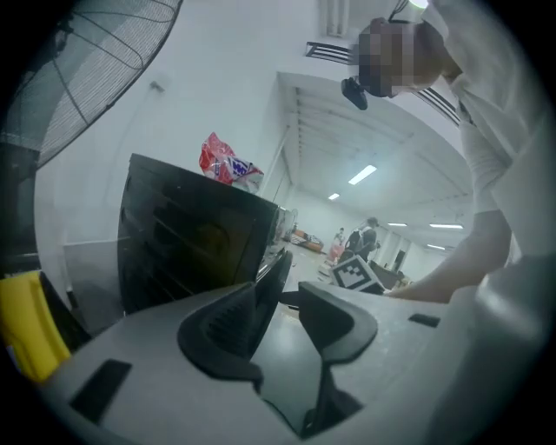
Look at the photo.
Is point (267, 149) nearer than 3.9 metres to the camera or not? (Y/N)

Y.

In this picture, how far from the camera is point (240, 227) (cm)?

Estimated at 18.2 centimetres.

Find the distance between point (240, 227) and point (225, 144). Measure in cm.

It's about 36.7 centimetres.

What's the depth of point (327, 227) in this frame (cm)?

Point (327, 227) sits about 623.6 centimetres away.

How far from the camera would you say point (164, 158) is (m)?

Close to 0.586 metres.

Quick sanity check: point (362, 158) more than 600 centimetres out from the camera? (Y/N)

N.

